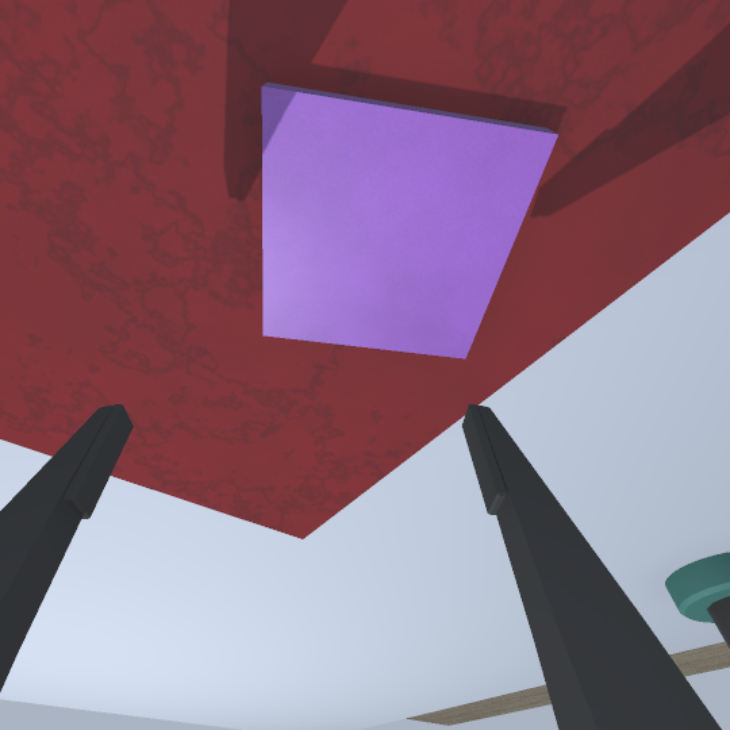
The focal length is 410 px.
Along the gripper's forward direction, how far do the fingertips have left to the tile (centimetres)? 5.7cm
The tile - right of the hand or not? Yes
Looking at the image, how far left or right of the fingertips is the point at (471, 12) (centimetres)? 4.9cm to the right
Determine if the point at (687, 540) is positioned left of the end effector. No
